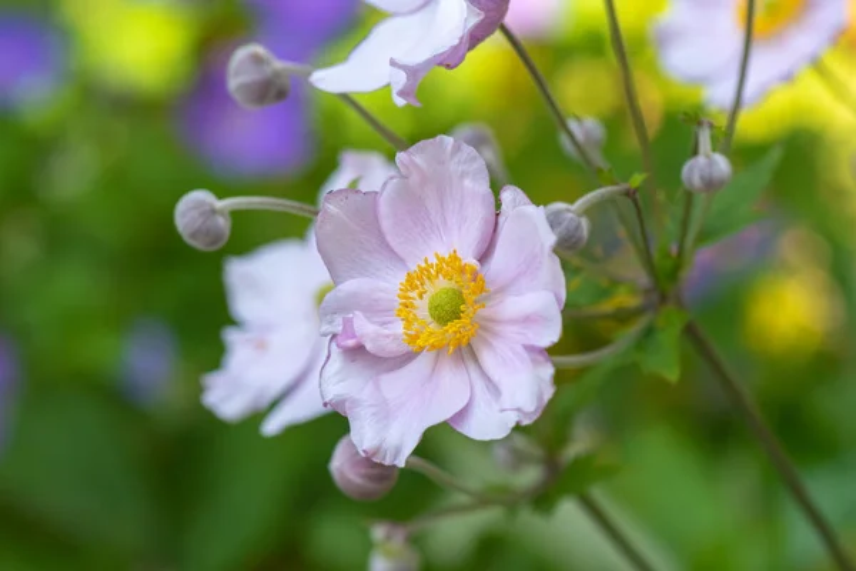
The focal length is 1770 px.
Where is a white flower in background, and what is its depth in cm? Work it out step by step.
Location: (280, 320)
Edges: (237, 420), (345, 152)
Size in pixels = √((345 − 237)² + (420 − 152)²) = 289 px
Actual size ≈ 6.5 cm
Depth = focal length × actual size ÷ size in pixels = 1770 × 6.5 ÷ 289 = 39.8 cm
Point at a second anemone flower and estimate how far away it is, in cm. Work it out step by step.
Location: (438, 304)
Edges: (401, 464), (447, 139)
Size in pixels = √((447 − 401)² + (464 − 139)²) = 328 px
Actual size ≈ 6.0 cm
Depth = focal length × actual size ÷ size in pixels = 1770 × 6.0 ÷ 328 = 32.4 cm
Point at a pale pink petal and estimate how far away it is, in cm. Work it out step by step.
Location: (438, 201)
Edges: (413, 266), (458, 142)
Size in pixels = √((458 − 413)² + (266 − 142)²) = 132 px
Actual size ≈ 2.5 cm
Depth = focal length × actual size ÷ size in pixels = 1770 × 2.5 ÷ 132 = 33.5 cm
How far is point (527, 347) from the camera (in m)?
0.32
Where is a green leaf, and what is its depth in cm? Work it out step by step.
Location: (739, 199)
Edges: (702, 244), (781, 147)
Size in pixels = √((781 − 702)² + (244 − 147)²) = 125 px
Actual size ≈ 2.5 cm
Depth = focal length × actual size ÷ size in pixels = 1770 × 2.5 ÷ 125 = 35.4 cm
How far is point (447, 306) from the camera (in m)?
0.33
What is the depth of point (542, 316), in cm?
30.7
